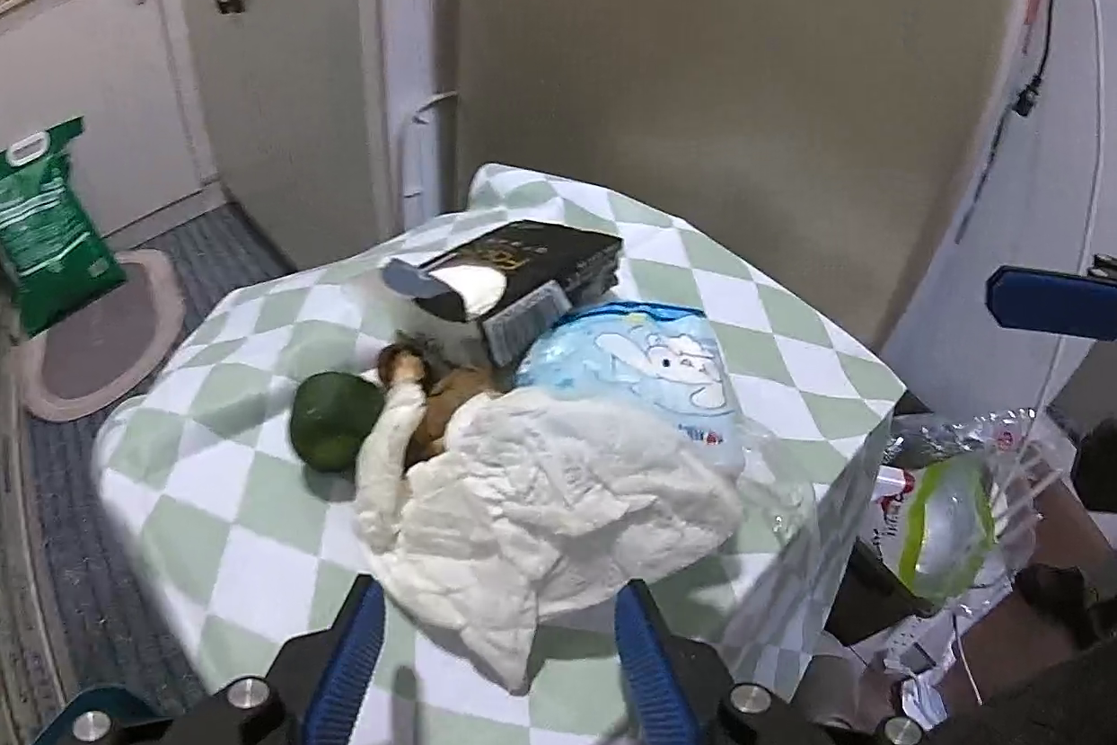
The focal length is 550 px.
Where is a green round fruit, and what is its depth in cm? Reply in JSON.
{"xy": [334, 421], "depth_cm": 15.8}
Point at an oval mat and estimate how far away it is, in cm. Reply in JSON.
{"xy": [105, 340], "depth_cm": 86.9}
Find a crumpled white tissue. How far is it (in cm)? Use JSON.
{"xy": [554, 519], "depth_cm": 12.5}
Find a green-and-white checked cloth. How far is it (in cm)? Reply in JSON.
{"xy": [249, 537], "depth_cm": 15.2}
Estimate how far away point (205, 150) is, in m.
1.048
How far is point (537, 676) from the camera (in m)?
0.131
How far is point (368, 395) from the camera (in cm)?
16.4
